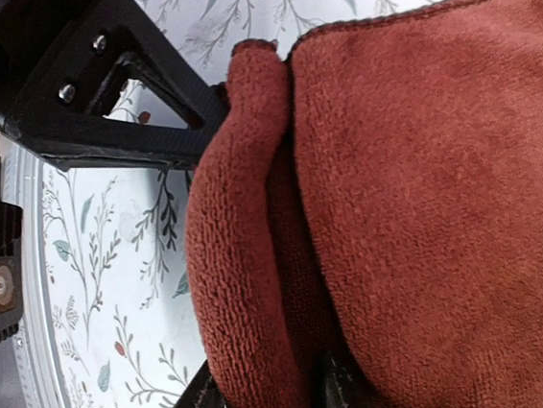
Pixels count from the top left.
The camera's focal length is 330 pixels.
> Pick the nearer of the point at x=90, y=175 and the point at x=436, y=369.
point at x=436, y=369
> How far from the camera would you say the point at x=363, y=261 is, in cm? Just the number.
8.7
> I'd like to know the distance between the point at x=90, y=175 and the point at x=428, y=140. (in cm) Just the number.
19.8
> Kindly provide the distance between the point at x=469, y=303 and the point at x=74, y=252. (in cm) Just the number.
22.6
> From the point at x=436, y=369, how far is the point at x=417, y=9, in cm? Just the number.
12.1
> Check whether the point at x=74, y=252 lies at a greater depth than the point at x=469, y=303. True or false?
true
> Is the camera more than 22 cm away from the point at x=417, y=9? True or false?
false
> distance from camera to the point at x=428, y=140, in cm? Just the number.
8.6
